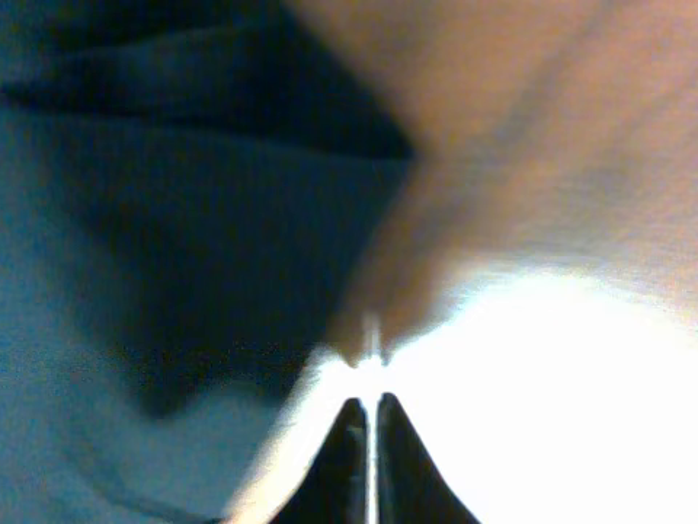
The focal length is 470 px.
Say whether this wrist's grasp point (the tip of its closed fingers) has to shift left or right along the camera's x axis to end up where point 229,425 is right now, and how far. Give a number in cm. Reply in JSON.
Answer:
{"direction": "left", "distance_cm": 3.3}

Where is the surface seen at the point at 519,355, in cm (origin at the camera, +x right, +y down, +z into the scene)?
(3.8, 2.1, 10.5)

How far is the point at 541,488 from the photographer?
11.7cm

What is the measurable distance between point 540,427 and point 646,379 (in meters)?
0.026

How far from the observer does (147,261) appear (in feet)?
0.345

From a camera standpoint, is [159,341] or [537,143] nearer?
[537,143]

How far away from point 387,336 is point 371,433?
1.26 inches

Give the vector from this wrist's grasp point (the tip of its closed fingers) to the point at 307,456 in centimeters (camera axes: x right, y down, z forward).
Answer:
(-1.4, 1.4, 2.4)

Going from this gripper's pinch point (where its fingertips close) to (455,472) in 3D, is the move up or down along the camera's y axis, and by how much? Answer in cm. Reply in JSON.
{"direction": "down", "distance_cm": 1.8}

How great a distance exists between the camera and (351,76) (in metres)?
0.088

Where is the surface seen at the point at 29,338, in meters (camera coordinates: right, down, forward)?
(-0.076, 0.018, 0.115)

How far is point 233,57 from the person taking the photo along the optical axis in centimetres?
8.9

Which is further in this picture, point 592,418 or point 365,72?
point 592,418

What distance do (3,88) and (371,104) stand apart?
74mm

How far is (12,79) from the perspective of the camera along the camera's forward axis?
9.5cm

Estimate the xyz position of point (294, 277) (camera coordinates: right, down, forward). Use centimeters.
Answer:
(-1.2, 0.3, 10.3)

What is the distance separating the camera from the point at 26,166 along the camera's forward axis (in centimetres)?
10.1

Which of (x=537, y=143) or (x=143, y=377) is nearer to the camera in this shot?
(x=537, y=143)

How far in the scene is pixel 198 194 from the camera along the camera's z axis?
99 mm

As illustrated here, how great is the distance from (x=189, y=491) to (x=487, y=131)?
11.6 cm

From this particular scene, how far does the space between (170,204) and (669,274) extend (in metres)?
0.105

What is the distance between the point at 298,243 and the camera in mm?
100

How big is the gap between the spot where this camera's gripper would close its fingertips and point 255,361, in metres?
0.032

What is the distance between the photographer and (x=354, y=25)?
8.5 centimetres

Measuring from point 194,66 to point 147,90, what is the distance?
1.1cm
